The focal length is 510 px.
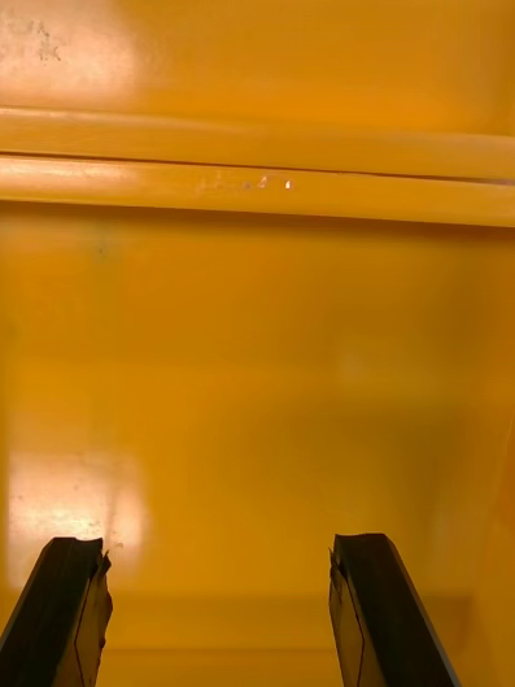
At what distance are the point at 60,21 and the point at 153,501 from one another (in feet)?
0.795

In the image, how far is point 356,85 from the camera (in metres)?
0.228

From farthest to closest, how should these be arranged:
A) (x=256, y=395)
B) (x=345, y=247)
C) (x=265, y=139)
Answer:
1. (x=256, y=395)
2. (x=345, y=247)
3. (x=265, y=139)

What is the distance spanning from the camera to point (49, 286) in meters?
0.242

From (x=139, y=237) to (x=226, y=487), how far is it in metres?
0.144

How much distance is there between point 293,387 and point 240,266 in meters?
0.070

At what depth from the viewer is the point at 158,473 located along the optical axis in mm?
280

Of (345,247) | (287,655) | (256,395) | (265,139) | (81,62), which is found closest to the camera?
(265,139)

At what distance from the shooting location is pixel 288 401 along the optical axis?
274mm

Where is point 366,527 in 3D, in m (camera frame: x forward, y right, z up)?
(0.305, 0.063, -0.106)

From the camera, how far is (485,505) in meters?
0.308

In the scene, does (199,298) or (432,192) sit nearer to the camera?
(432,192)

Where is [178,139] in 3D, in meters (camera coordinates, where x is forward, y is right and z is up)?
(0.168, -0.027, 0.069)

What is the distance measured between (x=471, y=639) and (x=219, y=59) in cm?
35.9

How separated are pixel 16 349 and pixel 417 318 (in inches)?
8.05

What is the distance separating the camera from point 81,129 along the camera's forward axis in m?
0.163

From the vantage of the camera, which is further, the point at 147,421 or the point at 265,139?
the point at 147,421

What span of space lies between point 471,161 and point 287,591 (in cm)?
25.7

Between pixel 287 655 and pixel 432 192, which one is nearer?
pixel 432 192

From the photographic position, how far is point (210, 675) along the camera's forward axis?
31.0 centimetres

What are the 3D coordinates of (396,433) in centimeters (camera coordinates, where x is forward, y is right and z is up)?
(28.7, 7.5, -4.8)

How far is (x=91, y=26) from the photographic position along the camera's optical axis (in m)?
0.208

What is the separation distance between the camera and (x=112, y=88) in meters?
0.217
